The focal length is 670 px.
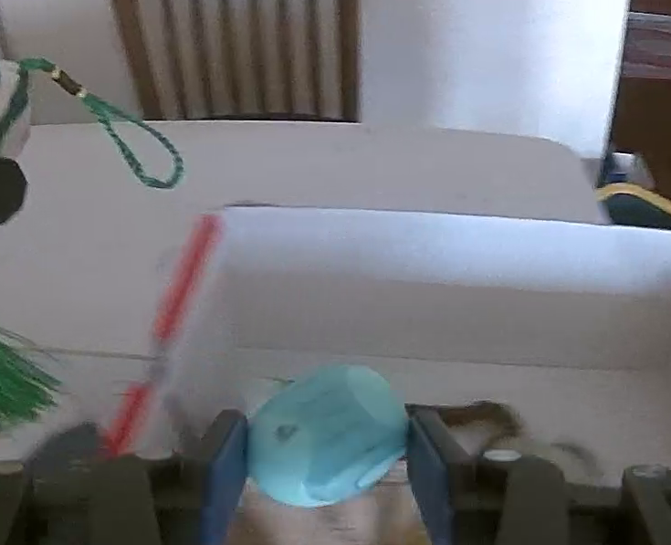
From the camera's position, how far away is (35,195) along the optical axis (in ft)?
1.946

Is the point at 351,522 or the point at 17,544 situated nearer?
the point at 17,544

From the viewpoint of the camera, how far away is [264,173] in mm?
591

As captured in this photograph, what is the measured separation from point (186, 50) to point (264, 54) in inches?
5.96

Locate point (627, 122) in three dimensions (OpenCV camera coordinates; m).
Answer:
(0.973, -0.497, 2.090)

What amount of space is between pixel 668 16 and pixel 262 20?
2324 millimetres

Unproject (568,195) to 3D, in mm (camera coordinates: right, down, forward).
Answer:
(195, -64, 548)

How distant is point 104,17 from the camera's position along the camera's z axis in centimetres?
127.9

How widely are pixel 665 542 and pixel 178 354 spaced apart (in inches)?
10.66

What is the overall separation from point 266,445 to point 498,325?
0.278 m

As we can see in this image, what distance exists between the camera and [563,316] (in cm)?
38.3

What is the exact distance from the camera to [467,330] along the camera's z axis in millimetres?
403

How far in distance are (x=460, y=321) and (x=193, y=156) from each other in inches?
12.96

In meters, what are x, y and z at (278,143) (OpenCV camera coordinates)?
(-0.052, -0.119, 0.624)

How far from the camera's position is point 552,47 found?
1.270 metres

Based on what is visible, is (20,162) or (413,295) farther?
(20,162)

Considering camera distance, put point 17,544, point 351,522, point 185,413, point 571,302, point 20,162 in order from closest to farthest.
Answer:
point 17,544
point 351,522
point 185,413
point 571,302
point 20,162

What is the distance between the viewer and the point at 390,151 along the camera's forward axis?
0.604 metres

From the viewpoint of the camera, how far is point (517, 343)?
0.404m

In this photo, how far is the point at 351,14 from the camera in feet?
3.759

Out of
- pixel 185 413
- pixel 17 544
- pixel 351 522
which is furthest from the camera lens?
pixel 185 413

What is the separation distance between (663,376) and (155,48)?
1.126m
